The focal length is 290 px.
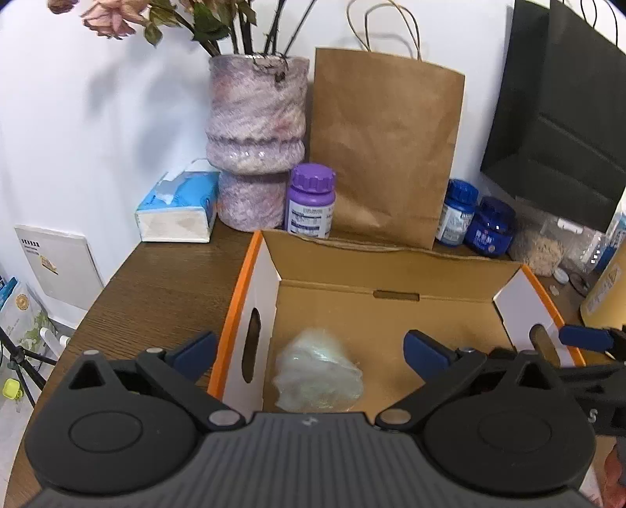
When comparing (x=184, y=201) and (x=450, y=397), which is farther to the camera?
(x=184, y=201)

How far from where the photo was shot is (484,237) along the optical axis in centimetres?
40.7

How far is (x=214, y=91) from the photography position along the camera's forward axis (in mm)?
281

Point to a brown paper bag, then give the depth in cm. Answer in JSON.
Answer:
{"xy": [384, 156], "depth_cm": 35.3}

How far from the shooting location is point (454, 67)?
322 mm

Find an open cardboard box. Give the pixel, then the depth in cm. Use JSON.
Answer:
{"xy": [239, 313], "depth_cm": 20.1}

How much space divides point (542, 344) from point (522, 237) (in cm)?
23.5

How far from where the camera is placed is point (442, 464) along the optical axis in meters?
0.041

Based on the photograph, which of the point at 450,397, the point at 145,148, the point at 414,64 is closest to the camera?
the point at 450,397

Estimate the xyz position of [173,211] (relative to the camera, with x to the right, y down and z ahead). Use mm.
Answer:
(-173, -62, 336)

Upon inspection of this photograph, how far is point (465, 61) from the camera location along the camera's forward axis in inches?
12.25

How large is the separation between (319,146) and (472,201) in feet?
0.799

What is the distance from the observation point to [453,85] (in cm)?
29.0

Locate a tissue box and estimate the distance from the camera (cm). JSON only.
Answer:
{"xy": [176, 207], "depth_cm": 33.4}

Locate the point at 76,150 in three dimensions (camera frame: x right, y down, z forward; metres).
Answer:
(-0.503, -0.237, 0.442)

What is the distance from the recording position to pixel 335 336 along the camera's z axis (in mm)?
275

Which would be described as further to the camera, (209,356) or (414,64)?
(414,64)

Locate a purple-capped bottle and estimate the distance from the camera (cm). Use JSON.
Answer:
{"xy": [311, 201], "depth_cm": 34.9}

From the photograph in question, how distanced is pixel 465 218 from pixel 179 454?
455 millimetres

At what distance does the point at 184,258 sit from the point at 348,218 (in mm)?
230

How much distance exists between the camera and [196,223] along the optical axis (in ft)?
1.156
